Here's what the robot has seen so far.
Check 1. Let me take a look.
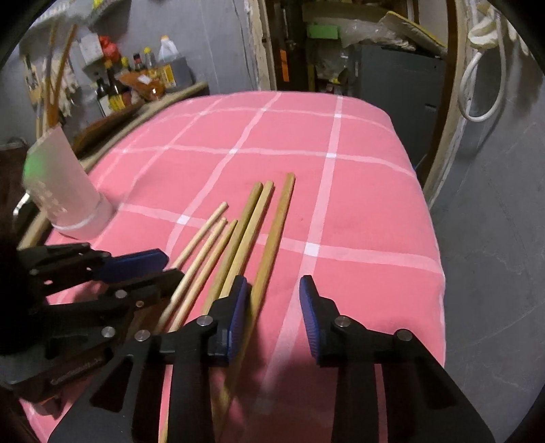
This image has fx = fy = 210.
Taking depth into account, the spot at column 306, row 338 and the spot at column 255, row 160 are 0.17 m apart.
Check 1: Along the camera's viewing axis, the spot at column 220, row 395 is 0.08 m out.
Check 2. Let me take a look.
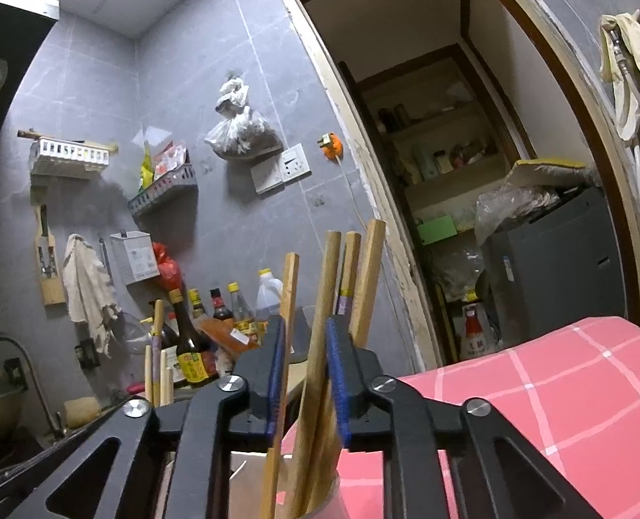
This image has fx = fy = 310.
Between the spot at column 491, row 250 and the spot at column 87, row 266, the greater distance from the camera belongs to the spot at column 491, row 250.
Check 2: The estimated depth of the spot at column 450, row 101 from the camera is 1.79 m.
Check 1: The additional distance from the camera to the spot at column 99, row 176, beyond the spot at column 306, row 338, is 0.15 m.
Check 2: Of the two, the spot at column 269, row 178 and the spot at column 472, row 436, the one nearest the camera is the spot at column 472, row 436.
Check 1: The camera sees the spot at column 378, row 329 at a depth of 0.10 m.
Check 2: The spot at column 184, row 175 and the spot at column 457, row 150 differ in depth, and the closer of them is the spot at column 184, row 175.
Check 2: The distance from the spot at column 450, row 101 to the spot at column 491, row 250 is 1.19 m.
